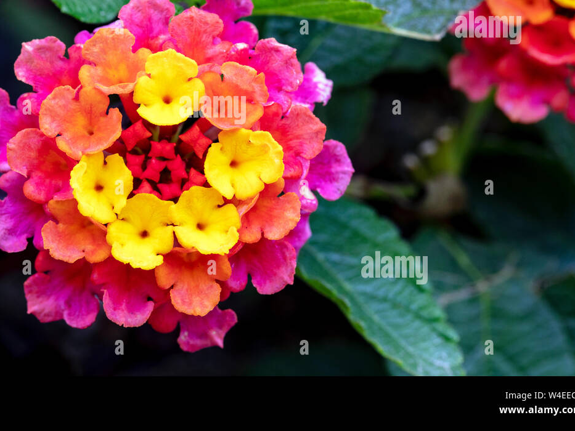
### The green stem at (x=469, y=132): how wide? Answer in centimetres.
0.3

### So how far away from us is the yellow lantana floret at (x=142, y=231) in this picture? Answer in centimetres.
11.4

